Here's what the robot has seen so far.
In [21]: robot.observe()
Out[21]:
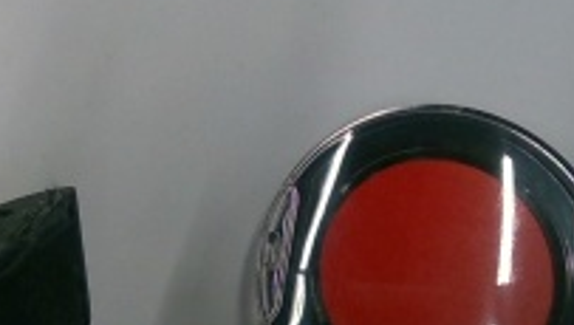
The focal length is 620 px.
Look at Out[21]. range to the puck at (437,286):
102 mm.
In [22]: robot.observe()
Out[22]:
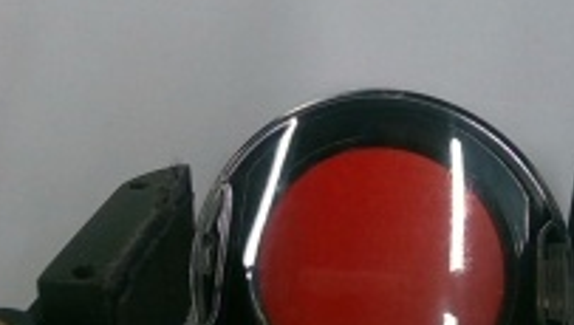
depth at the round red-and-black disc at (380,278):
83 mm.
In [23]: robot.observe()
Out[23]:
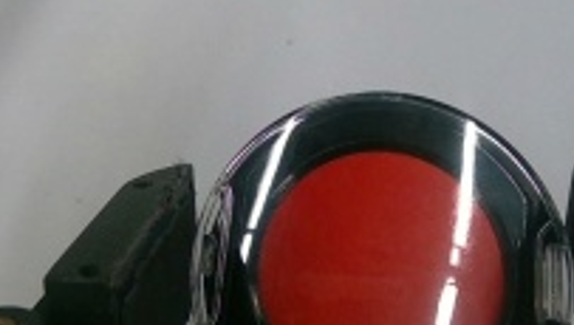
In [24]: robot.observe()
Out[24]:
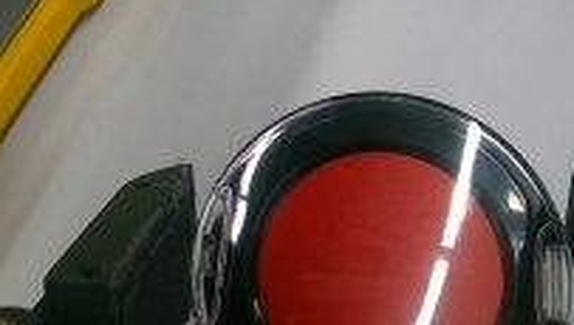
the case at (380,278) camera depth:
81 mm.
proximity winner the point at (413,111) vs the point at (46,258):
The point at (413,111).
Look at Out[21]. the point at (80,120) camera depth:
132 mm.
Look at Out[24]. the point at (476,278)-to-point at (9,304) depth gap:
172 mm.
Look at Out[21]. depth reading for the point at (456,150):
110 mm.
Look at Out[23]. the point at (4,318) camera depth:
70 mm.
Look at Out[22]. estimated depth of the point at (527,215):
85 mm.
